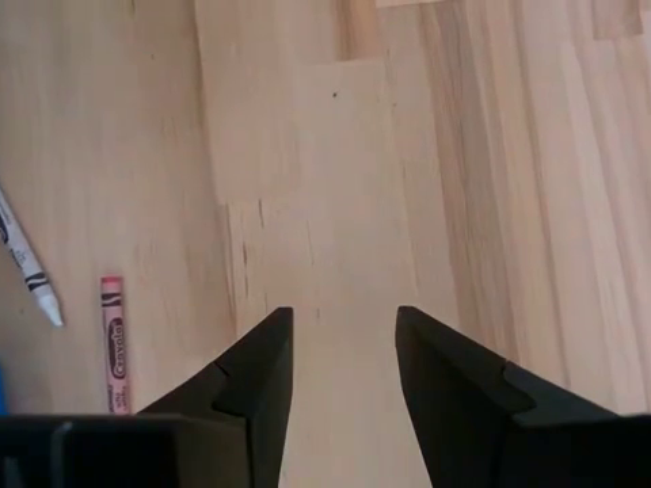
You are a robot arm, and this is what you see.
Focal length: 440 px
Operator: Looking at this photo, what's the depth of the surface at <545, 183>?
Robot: Approx. 9.0 inches
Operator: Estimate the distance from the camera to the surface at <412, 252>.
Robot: Approx. 8.7 inches
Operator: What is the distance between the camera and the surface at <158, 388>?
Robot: Approx. 8.2 inches
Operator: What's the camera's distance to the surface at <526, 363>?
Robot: Approx. 8.8 inches
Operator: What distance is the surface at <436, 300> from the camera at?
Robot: Approx. 8.7 inches
